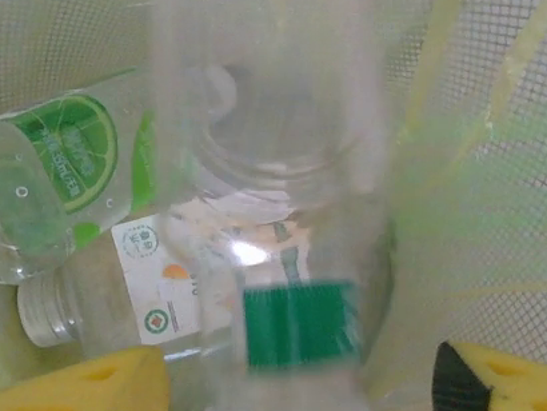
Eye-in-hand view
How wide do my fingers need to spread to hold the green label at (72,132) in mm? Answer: 32 millimetres
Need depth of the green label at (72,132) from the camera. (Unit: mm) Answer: 205 millimetres
